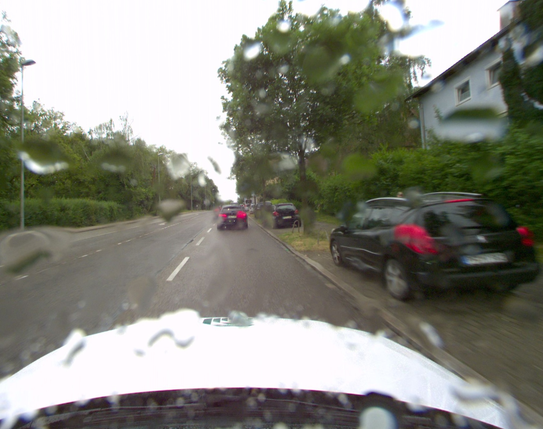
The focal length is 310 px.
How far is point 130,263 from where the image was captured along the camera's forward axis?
25.3 feet

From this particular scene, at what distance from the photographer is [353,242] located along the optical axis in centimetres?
642

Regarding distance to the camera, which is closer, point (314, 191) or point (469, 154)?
point (469, 154)

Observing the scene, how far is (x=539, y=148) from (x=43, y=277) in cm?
1144

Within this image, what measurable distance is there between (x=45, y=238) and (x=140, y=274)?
14.3 meters

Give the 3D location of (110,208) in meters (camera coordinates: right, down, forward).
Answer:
(-17.67, -0.61, 31.16)

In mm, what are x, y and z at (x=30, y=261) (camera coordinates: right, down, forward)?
(-7105, 1405, 8125)

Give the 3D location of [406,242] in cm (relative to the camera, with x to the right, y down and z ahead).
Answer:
(180, 37, 461)

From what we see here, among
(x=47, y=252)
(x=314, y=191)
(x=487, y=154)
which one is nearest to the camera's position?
(x=487, y=154)

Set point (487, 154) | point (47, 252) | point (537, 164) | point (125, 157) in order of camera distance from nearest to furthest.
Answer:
point (537, 164)
point (487, 154)
point (47, 252)
point (125, 157)

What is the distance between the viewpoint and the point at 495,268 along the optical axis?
447cm

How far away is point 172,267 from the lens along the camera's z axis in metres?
7.27

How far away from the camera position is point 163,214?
5425 centimetres

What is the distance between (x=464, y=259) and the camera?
14.6 feet

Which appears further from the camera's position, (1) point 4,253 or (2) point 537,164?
(1) point 4,253

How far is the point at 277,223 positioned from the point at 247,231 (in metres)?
1.94

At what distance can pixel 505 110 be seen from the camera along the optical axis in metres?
9.42

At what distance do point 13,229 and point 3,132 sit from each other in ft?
19.0

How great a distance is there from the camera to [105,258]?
28.0ft

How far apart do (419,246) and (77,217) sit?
2643 cm

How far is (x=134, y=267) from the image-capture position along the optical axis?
23.6ft

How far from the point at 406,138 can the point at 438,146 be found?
1485 cm

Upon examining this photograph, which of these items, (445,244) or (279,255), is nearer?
(445,244)
